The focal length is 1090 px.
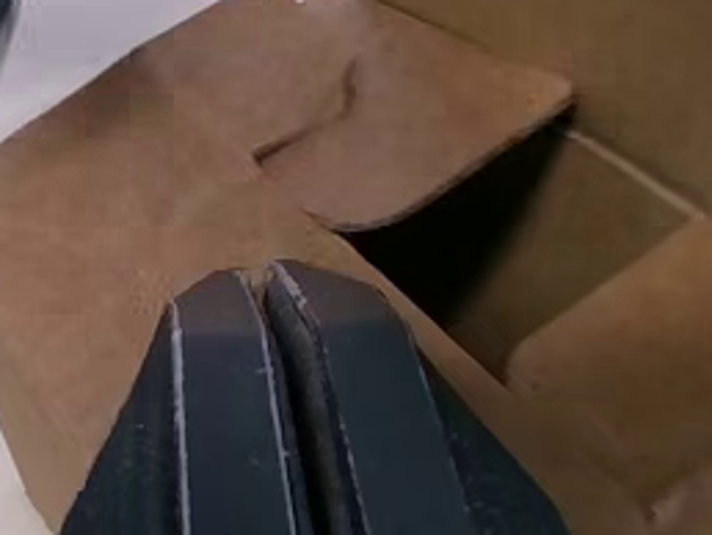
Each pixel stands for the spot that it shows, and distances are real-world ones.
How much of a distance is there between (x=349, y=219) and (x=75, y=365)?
0.114 ft

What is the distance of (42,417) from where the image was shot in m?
0.106

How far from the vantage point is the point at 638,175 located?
13.1 centimetres

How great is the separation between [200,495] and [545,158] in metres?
0.089

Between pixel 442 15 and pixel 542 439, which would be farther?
pixel 442 15

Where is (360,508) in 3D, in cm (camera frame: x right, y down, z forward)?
(0.0, 1.4, 6.5)

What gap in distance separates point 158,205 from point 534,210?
5.1cm

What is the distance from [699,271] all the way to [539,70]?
33mm

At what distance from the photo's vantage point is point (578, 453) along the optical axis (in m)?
0.100

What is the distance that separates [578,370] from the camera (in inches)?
4.39

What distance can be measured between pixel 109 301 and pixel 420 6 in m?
0.062

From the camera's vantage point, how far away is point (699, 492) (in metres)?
0.099

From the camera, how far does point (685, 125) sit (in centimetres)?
12.3

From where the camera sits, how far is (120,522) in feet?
0.208

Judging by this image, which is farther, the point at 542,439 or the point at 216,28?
the point at 216,28

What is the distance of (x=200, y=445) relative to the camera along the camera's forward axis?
67mm

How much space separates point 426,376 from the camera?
0.078 metres

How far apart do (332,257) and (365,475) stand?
51mm

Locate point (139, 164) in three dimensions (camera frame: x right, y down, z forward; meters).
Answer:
(-0.026, -0.012, 0.125)

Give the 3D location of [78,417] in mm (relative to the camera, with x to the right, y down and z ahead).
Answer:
(-27, 15, 104)
